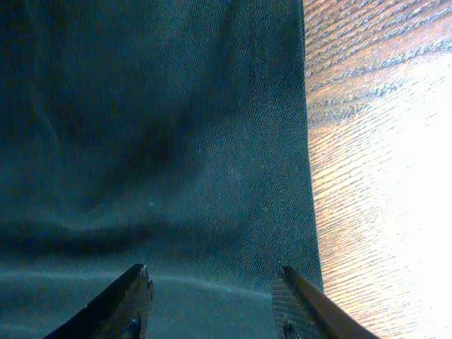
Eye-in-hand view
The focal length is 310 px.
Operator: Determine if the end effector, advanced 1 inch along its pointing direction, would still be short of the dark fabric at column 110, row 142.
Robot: yep
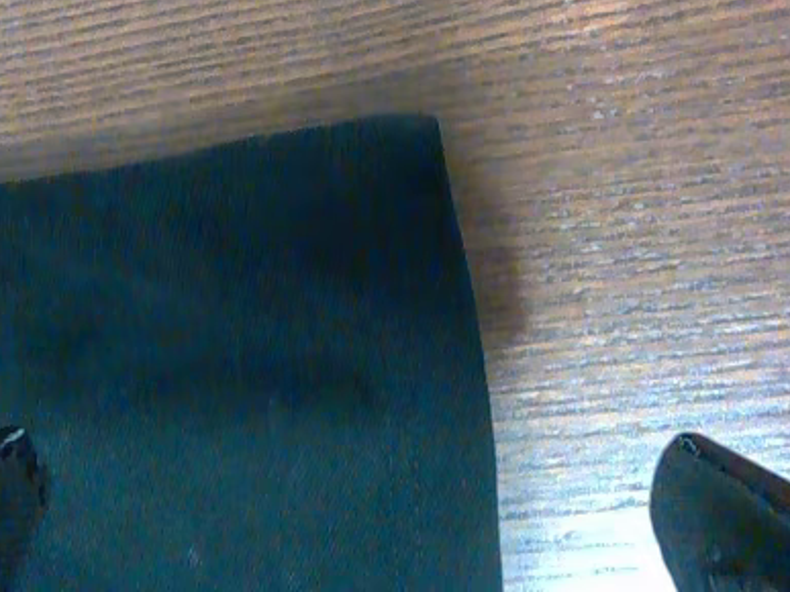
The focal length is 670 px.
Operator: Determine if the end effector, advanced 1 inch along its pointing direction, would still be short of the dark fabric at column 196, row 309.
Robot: yep
